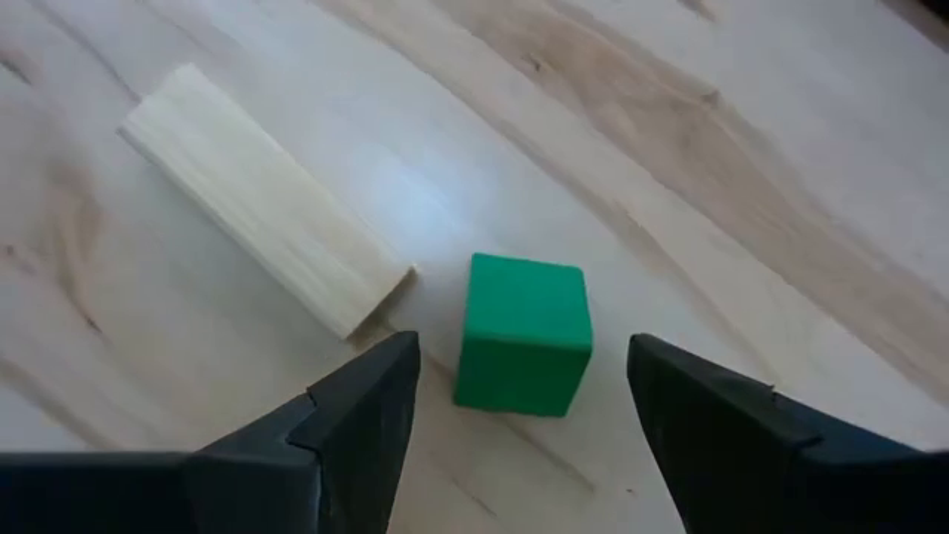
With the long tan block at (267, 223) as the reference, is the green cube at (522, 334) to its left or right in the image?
Right
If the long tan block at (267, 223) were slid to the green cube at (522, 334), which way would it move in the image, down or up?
Down
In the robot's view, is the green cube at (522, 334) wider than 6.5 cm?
Nope
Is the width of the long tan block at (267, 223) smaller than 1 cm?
Nope
